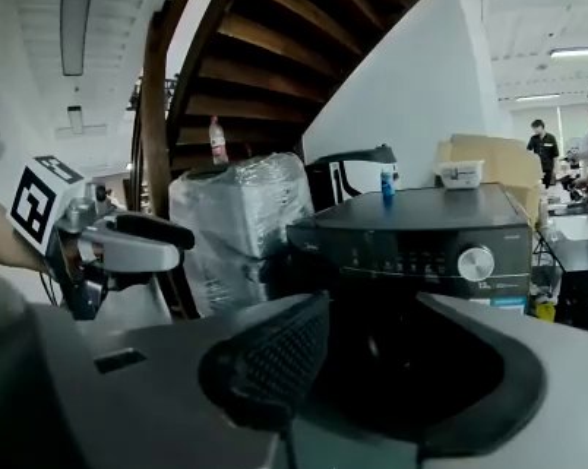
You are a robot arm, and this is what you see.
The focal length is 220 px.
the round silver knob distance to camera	296 mm
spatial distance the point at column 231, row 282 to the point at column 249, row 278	95 mm
